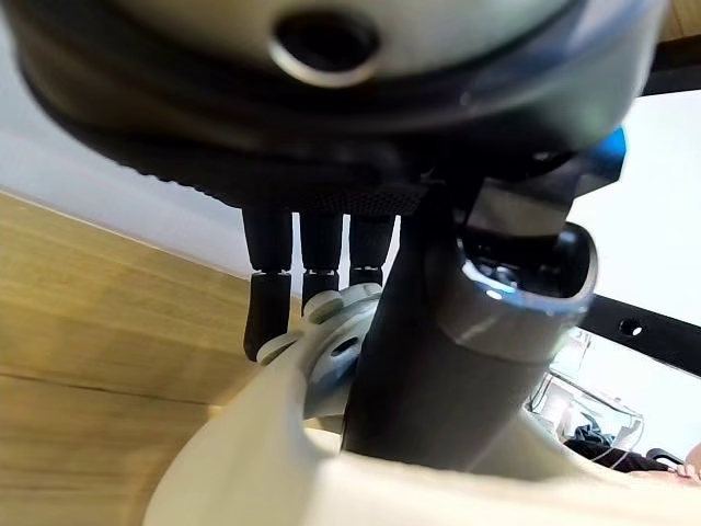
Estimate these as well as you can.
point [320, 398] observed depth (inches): 4
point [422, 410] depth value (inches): 3
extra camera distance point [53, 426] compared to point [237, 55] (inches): 4
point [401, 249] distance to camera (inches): 3
